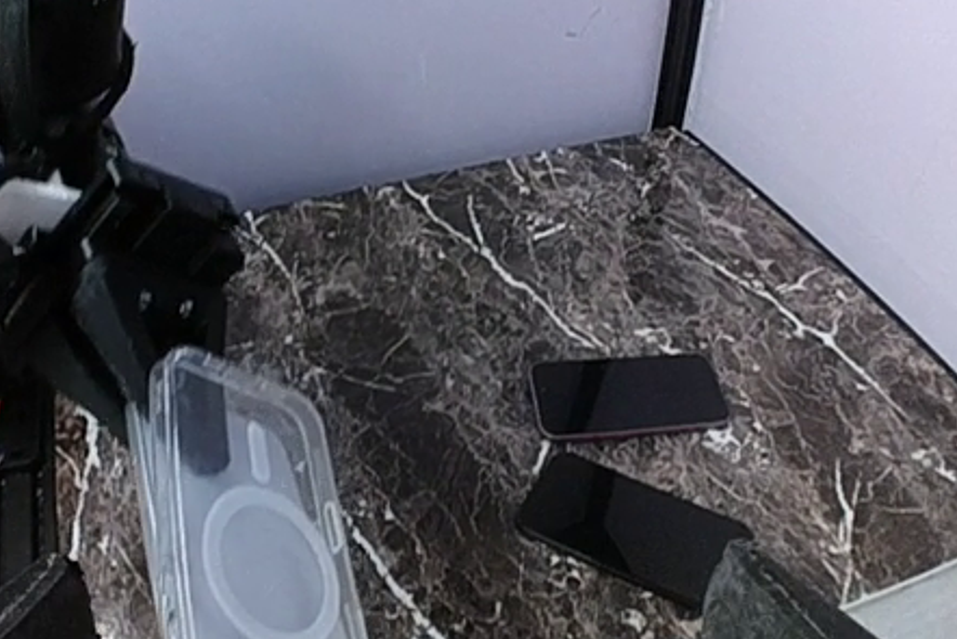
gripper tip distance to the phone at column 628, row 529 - 386 millimetres.
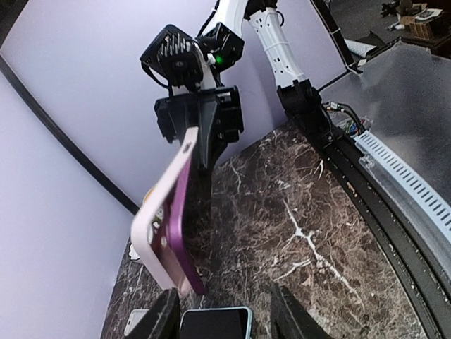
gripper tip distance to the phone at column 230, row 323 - 318 millimetres.
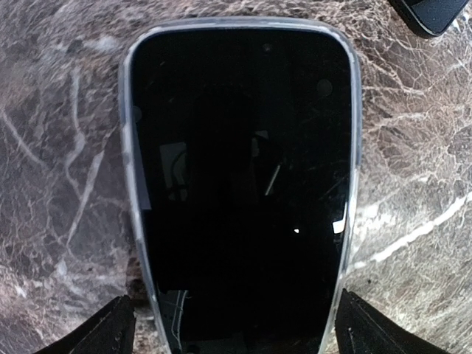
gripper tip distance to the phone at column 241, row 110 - 76 millimetres.
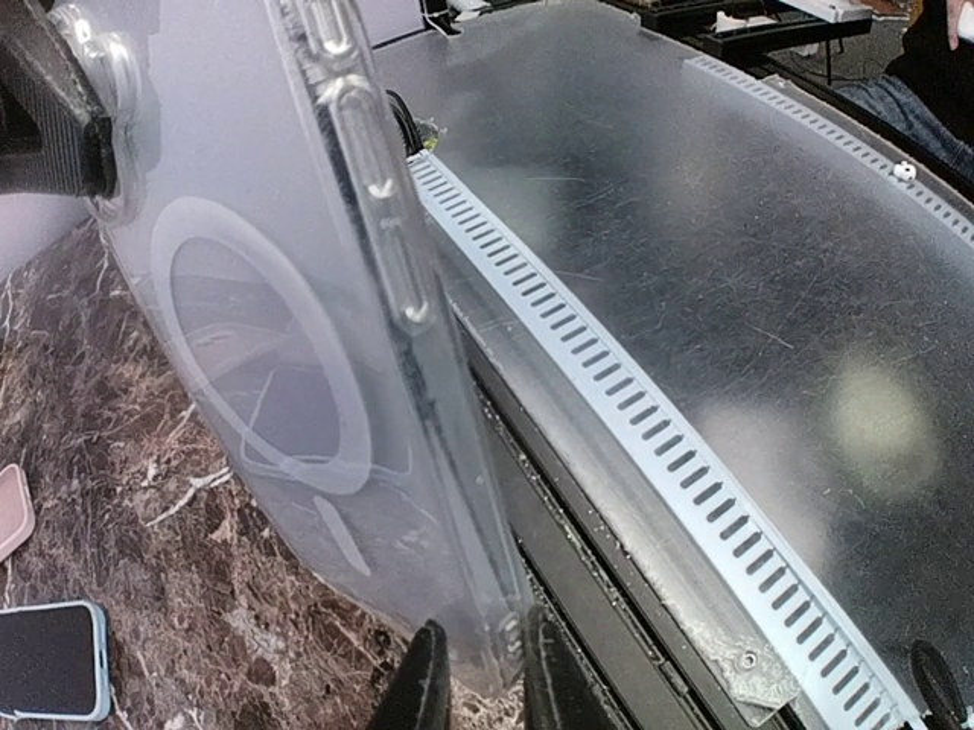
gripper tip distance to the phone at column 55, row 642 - 313 millimetres.
